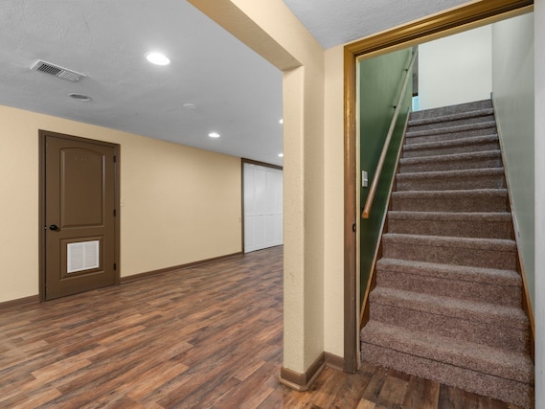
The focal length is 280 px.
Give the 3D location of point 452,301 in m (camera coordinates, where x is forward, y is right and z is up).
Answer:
(1.96, 1.28, -0.69)

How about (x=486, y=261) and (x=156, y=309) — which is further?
(x=156, y=309)

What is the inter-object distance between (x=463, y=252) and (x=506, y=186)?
2.97 ft

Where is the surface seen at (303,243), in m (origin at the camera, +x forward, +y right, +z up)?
(1.74, 0.19, -0.24)

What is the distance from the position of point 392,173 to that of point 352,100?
4.55 ft

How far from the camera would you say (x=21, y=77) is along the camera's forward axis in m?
2.54

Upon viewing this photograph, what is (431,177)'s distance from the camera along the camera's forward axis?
289cm

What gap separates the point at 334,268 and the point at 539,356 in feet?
3.51

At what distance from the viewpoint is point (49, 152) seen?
365 cm

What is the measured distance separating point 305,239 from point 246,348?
1177mm

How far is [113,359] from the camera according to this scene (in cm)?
220

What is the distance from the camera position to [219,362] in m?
2.11

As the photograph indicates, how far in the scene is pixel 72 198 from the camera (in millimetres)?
3873

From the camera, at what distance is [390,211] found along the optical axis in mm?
2794

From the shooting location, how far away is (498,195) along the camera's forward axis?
2.44m

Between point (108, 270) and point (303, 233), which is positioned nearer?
point (303, 233)

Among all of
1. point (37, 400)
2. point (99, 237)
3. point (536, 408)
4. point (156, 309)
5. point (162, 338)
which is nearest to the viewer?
point (536, 408)

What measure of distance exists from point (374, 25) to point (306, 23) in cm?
42

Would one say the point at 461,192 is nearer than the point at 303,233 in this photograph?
No

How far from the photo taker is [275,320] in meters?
2.87

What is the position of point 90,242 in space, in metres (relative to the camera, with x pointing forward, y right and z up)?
(4.09, -2.57, -0.54)

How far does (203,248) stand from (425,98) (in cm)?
546

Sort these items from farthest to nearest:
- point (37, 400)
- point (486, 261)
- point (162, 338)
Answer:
point (162, 338)
point (486, 261)
point (37, 400)
